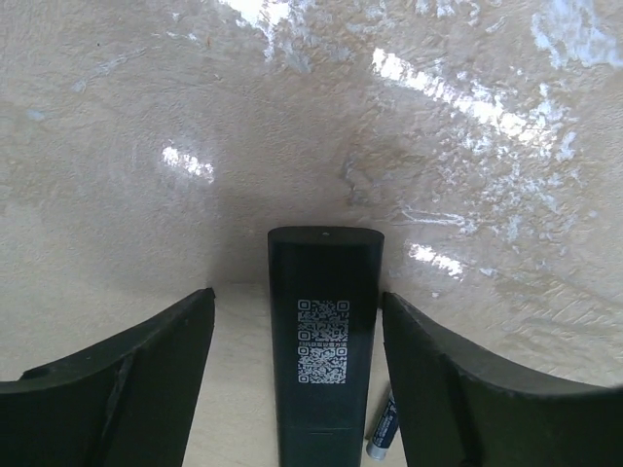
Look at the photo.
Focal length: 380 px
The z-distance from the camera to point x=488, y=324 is 6.1 in.
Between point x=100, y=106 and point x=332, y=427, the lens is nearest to point x=100, y=106.
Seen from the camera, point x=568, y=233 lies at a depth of 5.4 in.
